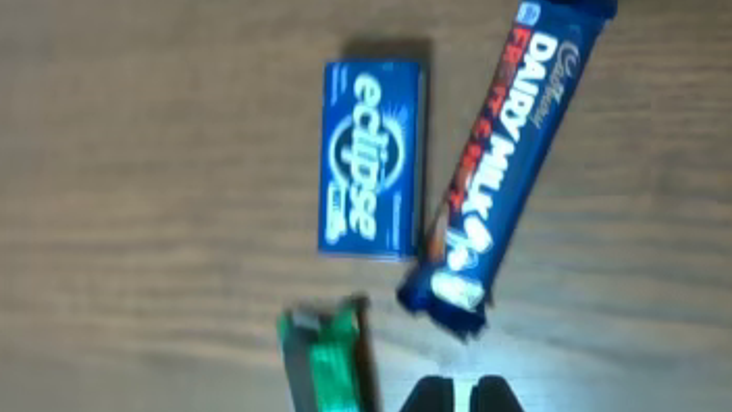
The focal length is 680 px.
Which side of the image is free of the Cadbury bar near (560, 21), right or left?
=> left
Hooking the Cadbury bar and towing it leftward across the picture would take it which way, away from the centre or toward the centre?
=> toward the centre
